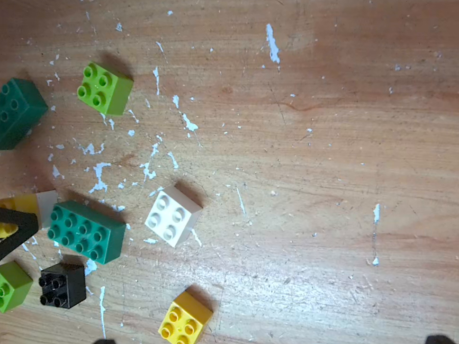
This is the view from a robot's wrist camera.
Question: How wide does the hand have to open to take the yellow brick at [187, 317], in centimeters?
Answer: 3.2

